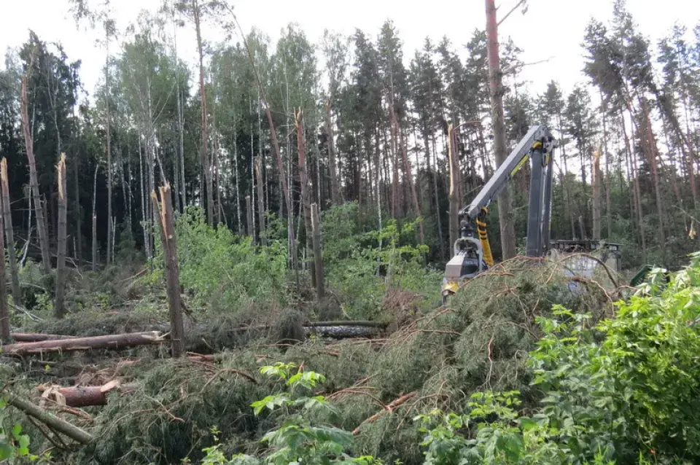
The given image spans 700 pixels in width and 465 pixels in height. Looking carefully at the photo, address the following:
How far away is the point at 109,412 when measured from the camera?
4.74 m

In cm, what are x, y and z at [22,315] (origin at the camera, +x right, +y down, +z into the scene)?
(-665, 168, 1154)

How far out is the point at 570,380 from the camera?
3016 mm

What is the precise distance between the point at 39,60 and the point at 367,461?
2975 centimetres

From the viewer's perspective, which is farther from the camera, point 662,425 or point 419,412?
point 419,412

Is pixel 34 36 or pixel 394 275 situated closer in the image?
pixel 394 275

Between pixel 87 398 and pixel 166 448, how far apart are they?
1.78 metres

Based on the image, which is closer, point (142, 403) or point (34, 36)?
point (142, 403)

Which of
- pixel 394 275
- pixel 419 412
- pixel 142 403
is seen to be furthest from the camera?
pixel 394 275

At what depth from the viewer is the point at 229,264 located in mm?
11359

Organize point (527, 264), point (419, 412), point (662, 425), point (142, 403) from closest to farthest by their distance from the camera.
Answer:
point (662, 425), point (419, 412), point (142, 403), point (527, 264)

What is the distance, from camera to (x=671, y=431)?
2.64 meters

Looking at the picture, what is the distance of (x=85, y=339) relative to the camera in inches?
319

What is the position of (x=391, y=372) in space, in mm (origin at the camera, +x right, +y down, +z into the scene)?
(353, 1175, 4785)

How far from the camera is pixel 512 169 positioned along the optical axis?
8.40 metres

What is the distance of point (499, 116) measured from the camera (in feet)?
30.9

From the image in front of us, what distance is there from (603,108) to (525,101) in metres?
6.98

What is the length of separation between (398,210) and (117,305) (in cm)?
1862

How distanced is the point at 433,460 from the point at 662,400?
1.06 m

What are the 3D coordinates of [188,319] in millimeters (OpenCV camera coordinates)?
(-2571, 1387, 9055)

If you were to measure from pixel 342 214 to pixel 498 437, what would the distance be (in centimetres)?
1362

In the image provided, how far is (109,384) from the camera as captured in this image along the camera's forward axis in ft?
19.3

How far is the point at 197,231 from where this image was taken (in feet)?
40.0
